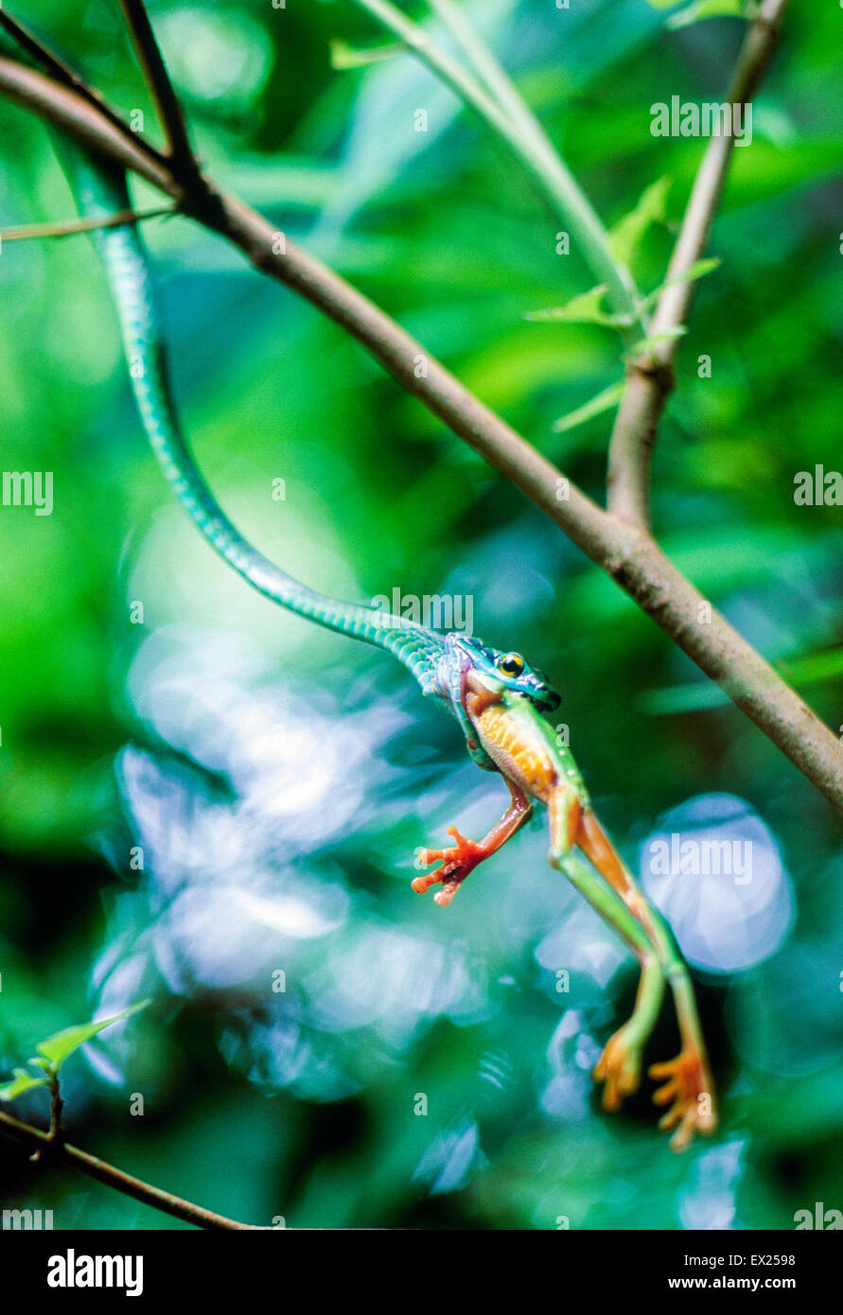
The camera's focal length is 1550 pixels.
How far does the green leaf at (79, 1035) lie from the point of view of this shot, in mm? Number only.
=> 257
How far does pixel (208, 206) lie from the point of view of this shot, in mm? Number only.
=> 291
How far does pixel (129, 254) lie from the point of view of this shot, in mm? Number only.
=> 348
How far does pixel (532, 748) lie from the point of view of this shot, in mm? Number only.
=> 214
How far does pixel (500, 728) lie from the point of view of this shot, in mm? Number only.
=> 220
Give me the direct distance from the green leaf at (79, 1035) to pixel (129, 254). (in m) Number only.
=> 0.179
